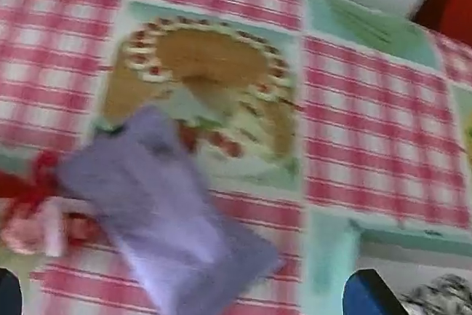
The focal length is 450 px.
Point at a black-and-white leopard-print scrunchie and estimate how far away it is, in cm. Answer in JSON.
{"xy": [445, 302], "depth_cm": 16.9}
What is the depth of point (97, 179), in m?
0.207
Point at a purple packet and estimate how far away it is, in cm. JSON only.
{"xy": [187, 252], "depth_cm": 19.3}
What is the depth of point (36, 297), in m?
0.188
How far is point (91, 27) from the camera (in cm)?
26.6
